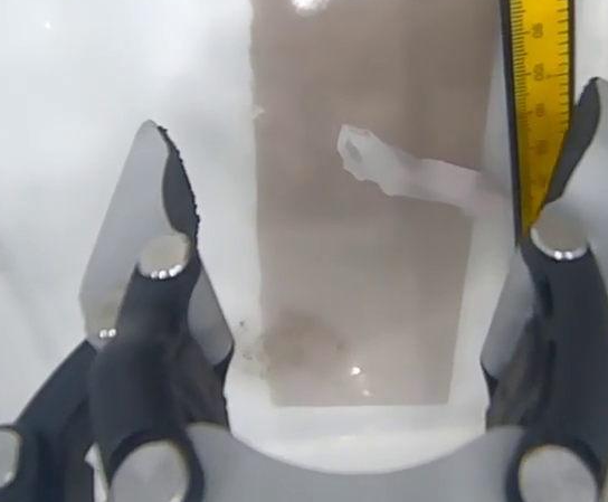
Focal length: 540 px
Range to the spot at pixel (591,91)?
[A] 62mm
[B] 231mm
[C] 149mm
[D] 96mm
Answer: D
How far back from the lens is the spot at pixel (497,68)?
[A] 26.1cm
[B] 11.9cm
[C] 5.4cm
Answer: B
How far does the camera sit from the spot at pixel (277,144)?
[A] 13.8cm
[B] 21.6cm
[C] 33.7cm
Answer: A
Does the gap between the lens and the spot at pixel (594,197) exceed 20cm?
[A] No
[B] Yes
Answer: A
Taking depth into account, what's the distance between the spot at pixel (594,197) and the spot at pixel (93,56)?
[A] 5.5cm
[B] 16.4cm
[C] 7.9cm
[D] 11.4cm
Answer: D
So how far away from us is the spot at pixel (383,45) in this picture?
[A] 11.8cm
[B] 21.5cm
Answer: A
